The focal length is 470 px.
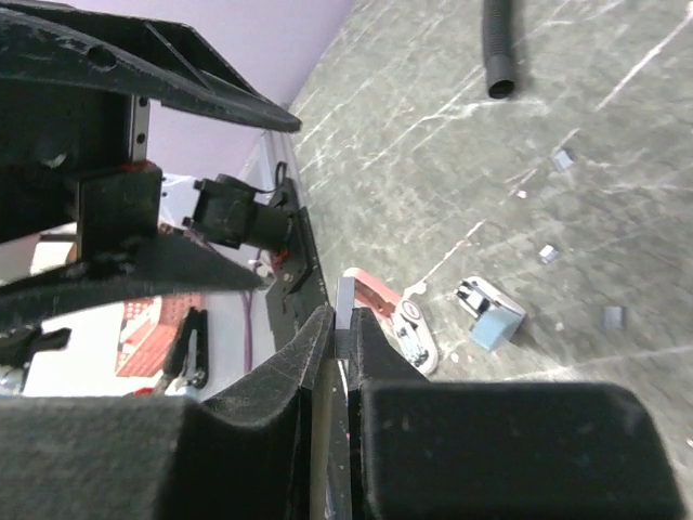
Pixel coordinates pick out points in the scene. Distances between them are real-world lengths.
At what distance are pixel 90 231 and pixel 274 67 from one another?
0.65m

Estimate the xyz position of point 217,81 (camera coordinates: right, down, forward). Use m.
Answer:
(-0.058, -0.080, 0.212)

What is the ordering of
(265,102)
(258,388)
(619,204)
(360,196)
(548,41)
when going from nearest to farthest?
(258,388) < (265,102) < (619,204) < (548,41) < (360,196)

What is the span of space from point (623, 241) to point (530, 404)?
12.21 inches

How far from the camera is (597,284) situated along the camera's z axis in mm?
300

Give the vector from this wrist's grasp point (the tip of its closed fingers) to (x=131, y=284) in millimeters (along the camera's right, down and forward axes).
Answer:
(-105, -6, 83)

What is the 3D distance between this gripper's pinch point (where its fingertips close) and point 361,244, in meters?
0.39

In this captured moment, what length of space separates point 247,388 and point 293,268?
0.56 metres

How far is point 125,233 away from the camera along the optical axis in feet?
0.85

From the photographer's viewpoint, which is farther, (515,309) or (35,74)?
(515,309)

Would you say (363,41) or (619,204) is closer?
(619,204)

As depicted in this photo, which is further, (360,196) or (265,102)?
(360,196)

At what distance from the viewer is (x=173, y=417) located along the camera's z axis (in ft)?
0.11

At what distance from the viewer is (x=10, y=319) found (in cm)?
20.9

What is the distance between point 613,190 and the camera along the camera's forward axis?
307 mm

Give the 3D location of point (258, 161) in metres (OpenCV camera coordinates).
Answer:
(-0.163, -0.182, 0.877)

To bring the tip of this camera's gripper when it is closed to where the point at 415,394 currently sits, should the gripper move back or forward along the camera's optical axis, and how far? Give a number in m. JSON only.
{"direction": "back", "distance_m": 0.116}

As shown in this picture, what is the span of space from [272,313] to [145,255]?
0.42 metres

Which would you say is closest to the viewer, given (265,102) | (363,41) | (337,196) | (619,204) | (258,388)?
(258,388)

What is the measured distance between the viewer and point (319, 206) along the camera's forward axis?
2.108ft

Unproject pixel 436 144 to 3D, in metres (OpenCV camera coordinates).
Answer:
(0.092, -0.117, 0.473)

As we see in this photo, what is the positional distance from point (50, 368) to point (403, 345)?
282.2cm

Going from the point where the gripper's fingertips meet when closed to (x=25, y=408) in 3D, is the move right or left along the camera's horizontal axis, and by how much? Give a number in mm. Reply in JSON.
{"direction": "left", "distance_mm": 23}

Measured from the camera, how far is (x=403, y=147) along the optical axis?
519 millimetres

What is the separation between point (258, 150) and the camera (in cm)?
89.1

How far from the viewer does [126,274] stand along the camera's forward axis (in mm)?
232

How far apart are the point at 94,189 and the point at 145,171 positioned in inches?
1.19
